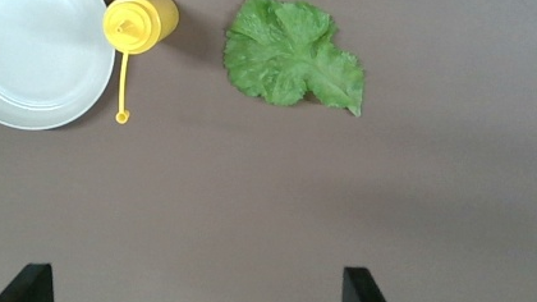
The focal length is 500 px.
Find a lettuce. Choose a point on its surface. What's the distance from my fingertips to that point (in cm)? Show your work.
Where the fingertips would meet: pixel (202, 278), depth ≈ 16.4 cm
Lettuce: pixel (288, 55), depth ≈ 52.8 cm
Forward = object depth - fingertip depth = 52.8 - 16.4 = 36.4 cm
Right of the fingertips ≈ 6.8 cm
Down from the fingertips ≈ -10.5 cm
Total distance = √(forward² + right² + down²) = √(36.4² + 6.8² + (-10.5)²) = 38.5 cm
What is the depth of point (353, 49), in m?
0.535
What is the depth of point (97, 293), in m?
0.621
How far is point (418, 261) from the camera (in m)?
0.583
